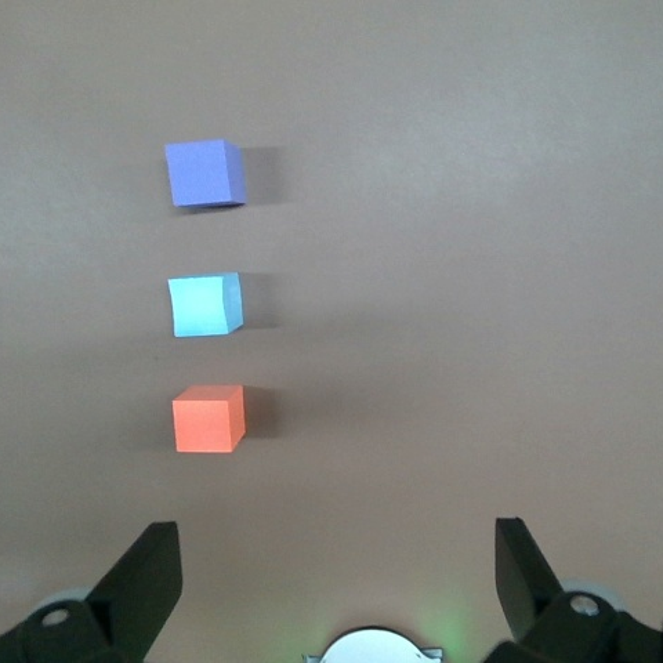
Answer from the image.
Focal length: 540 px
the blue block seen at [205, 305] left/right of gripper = left
